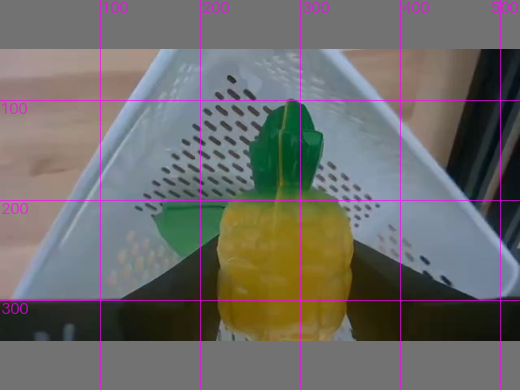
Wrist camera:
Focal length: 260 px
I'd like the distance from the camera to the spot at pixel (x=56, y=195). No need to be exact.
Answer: 16 centimeters.
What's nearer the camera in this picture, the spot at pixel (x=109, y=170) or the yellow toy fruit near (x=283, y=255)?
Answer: The yellow toy fruit near (x=283, y=255).
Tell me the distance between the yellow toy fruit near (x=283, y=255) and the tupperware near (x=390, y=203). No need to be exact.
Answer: 13 centimeters.
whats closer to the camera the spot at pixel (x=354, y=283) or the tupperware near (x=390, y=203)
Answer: The spot at pixel (x=354, y=283).
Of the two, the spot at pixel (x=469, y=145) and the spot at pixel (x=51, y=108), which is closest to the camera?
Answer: The spot at pixel (x=51, y=108).
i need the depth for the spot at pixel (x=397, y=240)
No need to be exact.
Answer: 18 centimeters.
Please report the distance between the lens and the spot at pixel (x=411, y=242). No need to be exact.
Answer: 17 centimeters.
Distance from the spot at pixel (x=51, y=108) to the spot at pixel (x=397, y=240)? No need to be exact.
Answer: 22 centimeters.
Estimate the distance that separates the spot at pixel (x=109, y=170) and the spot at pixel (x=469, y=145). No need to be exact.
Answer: 24 centimeters.
